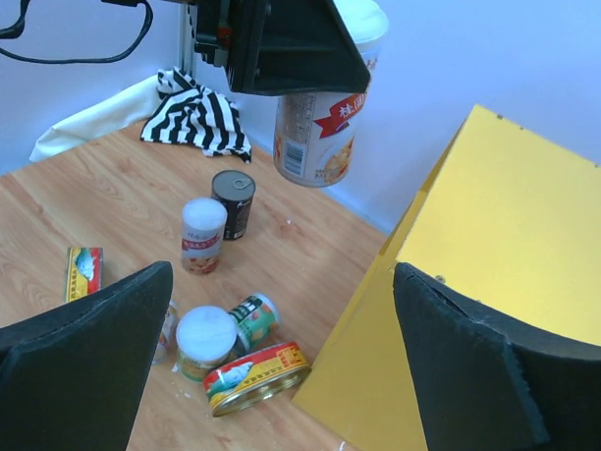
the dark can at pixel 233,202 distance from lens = 0.63 m
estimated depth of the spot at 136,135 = 0.83 m
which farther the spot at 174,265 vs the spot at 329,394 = the spot at 174,265
